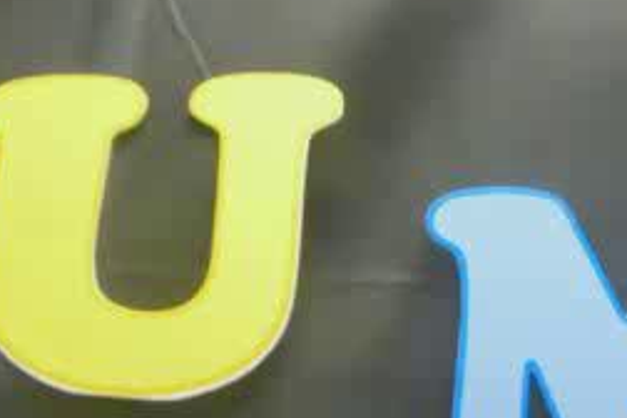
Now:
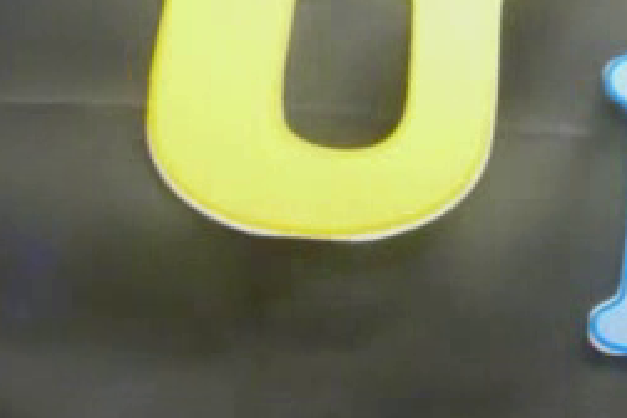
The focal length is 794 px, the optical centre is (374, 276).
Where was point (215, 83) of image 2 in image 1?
[35, 246]
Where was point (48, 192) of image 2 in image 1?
out of view
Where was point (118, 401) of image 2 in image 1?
out of view
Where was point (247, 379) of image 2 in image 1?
out of view
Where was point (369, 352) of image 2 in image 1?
out of view
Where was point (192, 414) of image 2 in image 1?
out of view
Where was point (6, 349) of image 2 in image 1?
out of view
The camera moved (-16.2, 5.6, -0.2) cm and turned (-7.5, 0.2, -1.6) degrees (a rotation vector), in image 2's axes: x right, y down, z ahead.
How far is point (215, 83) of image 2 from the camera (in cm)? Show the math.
Match in image 1: (35, 246)
Lens distortion: too large to triangulate
Depth ≈ 66.1 cm
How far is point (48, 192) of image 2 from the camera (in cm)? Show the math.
Match in image 1: out of view, so can't triangulate
Depth ≈ 65.9 cm
